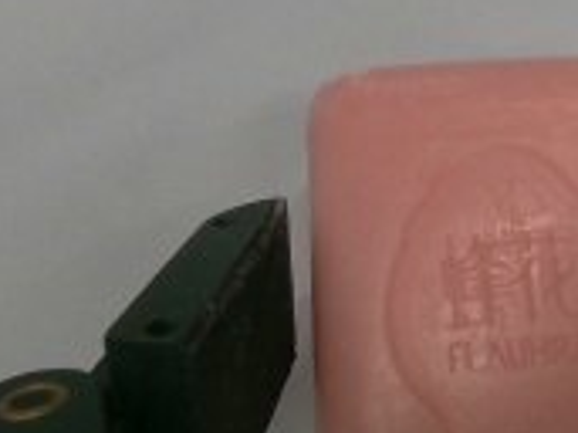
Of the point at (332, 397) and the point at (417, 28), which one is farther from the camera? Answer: the point at (417, 28)
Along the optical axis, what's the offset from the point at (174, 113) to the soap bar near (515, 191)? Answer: -4.5 centimetres
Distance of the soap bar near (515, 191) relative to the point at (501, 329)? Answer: 1.9 centimetres
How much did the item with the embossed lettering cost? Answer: Can't tell from the photo.
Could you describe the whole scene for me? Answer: A pink bar that looks like soap, with rounded corners and an oval stamp containing characters and Latin letters, fills much of the right side. A dark gripper finger reaches in from the lower left, close to the bar's left edge. Behind them is a plain, pale grey surface.
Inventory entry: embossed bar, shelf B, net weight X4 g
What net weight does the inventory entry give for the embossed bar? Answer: The entry gives a net weight of X4 g.
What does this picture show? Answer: It shows a dark gripper finger beside a pink, soap-like bar with embossed lettering, against a plain pale grey surface.
